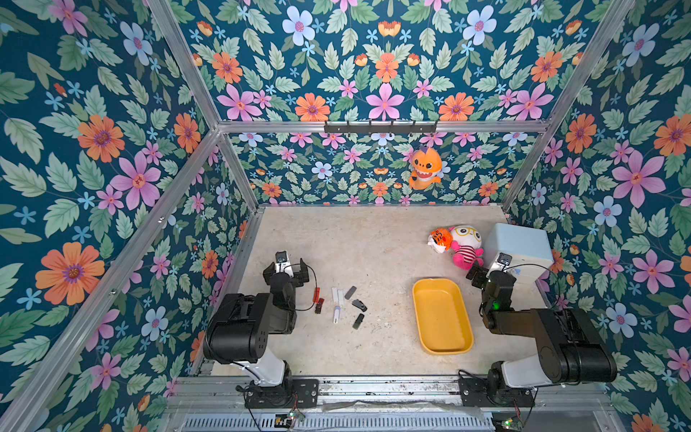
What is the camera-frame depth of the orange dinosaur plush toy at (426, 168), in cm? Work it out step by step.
Opposite edges: (411, 168), (442, 168)
Actual span: about 11.4 cm
Span in pixels = 442 - 411 = 31 px
Focal length: about 260 px
Distance = focal length * actual span / span in pixels = 260 * 11.4 / 31 = 95.6 cm
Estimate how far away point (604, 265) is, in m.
0.77
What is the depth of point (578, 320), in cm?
48.5
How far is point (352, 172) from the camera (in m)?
1.14
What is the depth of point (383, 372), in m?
0.80
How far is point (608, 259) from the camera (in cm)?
75.4
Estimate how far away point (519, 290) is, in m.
0.95
